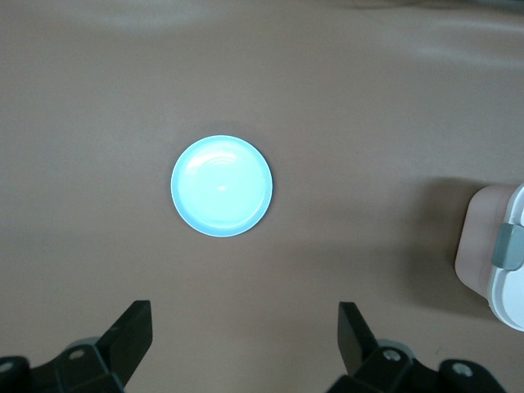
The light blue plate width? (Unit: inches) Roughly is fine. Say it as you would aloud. seven inches
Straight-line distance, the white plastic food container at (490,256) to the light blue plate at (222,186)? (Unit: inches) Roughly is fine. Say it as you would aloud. eighteen inches
